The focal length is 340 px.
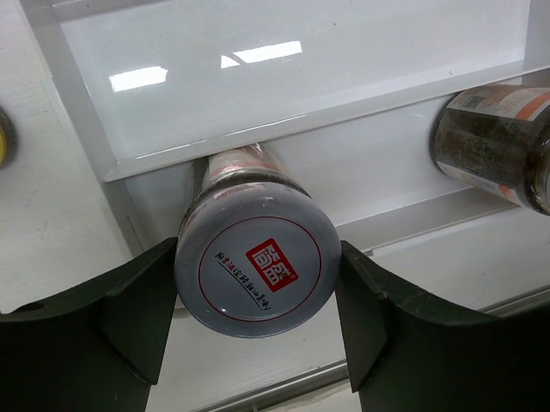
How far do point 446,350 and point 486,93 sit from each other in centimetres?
19.0

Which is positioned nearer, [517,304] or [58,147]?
[58,147]

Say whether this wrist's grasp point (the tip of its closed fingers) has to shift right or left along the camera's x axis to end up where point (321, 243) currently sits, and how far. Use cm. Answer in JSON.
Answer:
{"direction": "right", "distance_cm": 2.4}

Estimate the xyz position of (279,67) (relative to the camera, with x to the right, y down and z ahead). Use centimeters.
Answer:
(0.6, -7.9, 18.8)

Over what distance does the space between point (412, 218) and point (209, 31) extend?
0.174 meters

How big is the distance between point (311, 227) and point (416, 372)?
5.9cm

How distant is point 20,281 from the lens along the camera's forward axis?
205 mm

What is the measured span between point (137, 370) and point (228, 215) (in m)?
0.056

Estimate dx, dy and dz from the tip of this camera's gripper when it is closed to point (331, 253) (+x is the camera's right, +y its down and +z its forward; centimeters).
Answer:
(2.8, -0.1, -2.6)

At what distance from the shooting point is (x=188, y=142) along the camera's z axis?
0.193 meters

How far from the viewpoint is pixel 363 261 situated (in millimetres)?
115

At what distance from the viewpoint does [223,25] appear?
174 mm

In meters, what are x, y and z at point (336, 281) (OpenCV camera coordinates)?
(0.026, 0.028, 0.129)

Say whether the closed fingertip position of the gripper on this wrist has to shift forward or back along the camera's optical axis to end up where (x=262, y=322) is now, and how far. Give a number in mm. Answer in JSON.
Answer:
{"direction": "back", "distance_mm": 20}

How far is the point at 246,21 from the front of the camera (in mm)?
175

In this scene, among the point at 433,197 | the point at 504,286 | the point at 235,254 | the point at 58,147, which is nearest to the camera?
the point at 235,254

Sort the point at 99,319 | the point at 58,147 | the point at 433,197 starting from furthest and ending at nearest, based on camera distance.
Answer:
the point at 433,197 → the point at 58,147 → the point at 99,319

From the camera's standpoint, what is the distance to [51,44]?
0.161 m

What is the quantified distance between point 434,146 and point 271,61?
121 mm

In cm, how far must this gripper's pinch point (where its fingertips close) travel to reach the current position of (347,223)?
10.7

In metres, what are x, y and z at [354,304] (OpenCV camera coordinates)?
(0.030, 0.033, 0.116)

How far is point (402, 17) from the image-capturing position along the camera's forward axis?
19.1cm

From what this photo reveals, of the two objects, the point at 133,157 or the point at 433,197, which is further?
the point at 433,197

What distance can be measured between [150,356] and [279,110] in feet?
0.472

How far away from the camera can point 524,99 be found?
16.7 centimetres

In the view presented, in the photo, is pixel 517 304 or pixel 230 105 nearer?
pixel 230 105

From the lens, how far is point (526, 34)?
0.210 metres
